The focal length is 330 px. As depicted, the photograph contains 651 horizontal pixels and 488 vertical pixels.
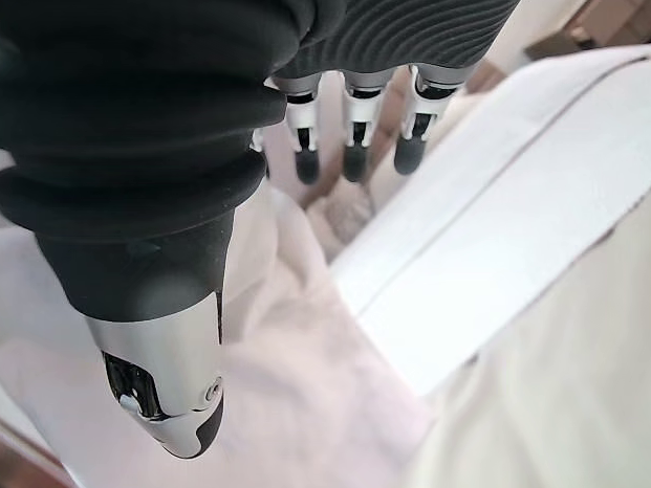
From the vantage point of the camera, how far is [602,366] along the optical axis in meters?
0.351

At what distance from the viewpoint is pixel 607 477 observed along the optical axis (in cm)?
28.5

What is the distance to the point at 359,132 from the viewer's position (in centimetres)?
17.3

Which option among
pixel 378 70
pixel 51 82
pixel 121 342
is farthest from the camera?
pixel 378 70

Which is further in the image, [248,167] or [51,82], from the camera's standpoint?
[248,167]

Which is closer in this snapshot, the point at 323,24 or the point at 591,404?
the point at 323,24

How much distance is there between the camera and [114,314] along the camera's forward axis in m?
0.064

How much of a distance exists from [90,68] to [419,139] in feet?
0.513

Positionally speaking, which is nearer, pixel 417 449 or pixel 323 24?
pixel 323 24

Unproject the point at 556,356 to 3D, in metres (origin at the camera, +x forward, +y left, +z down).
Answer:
(0.397, -0.267, 0.132)

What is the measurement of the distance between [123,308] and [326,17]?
7.1 cm

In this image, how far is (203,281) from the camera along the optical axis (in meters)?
0.070

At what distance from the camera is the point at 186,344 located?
0.232 feet

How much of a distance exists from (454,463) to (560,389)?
5.90 inches

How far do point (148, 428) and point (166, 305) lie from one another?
0.125 feet

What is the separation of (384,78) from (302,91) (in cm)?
3.2

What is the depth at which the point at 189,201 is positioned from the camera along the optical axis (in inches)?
2.30

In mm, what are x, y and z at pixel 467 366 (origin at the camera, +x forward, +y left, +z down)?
(491, -206, 179)

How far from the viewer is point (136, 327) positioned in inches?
2.58

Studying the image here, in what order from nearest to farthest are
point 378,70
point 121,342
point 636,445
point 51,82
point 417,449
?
point 51,82 < point 121,342 < point 378,70 < point 636,445 < point 417,449

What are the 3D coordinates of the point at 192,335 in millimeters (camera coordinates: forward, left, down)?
(71, 30, 20)

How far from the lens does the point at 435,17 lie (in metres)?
0.083

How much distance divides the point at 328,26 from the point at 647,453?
0.401 m
